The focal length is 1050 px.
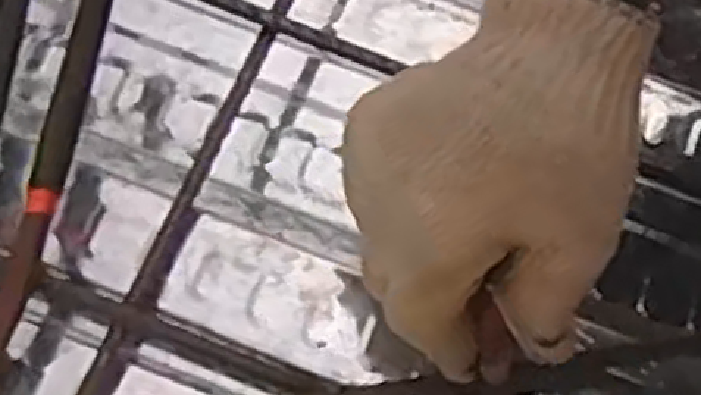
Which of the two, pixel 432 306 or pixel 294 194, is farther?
pixel 294 194

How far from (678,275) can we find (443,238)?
0.221 meters

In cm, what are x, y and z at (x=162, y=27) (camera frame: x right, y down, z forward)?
(-9.9, -9.0, 56.4)

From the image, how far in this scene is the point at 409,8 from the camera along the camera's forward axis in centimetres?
57.2

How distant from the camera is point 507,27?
0.383 metres

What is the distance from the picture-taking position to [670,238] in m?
0.533

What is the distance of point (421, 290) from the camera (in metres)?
0.366

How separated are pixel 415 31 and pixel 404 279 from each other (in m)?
0.229

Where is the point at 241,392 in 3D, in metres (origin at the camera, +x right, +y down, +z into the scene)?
(-0.047, 0.084, 0.449)

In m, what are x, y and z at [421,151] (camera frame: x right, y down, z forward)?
(0.024, -0.016, 0.362)

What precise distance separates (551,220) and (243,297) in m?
0.155

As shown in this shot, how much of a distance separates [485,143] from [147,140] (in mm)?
241

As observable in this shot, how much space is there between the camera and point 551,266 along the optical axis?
381 mm

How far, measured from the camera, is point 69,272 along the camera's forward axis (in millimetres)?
471

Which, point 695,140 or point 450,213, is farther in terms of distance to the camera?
point 695,140

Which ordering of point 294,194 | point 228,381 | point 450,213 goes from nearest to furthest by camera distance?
1. point 450,213
2. point 228,381
3. point 294,194

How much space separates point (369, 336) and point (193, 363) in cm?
7.7

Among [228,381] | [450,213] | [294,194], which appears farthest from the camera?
[294,194]

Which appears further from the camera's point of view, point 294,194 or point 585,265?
point 294,194

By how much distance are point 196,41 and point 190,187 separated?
119mm

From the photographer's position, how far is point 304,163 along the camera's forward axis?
1.774 ft

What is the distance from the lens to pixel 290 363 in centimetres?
45.7

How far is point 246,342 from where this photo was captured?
1.505ft
